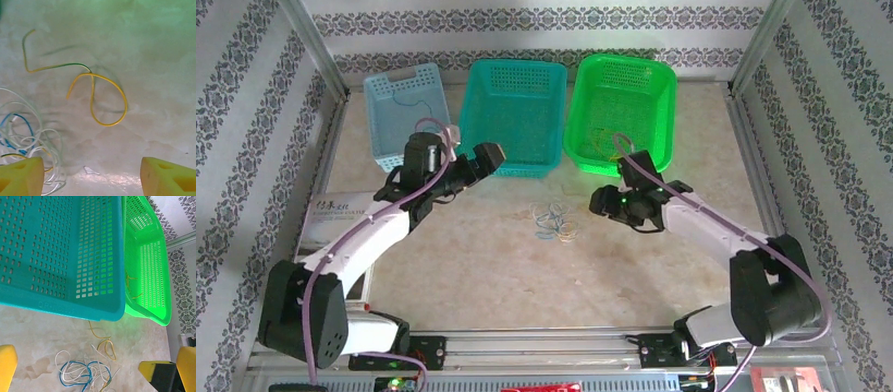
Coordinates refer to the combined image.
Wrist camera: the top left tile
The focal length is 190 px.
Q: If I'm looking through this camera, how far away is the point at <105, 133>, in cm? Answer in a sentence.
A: The camera sees the point at <105, 133> at a depth of 16.7 centimeters.
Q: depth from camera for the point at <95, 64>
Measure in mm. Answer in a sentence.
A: The depth of the point at <95, 64> is 165 millimeters.
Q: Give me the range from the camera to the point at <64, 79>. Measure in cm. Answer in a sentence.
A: The point at <64, 79> is at a depth of 17.9 centimeters.
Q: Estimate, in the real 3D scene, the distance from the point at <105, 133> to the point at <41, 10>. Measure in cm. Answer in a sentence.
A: Taking depth into account, the point at <105, 133> and the point at <41, 10> are 13.8 centimeters apart.
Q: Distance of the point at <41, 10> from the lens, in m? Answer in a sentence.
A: The range from the camera to the point at <41, 10> is 0.182 meters.
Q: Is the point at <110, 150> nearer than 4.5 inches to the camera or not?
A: no
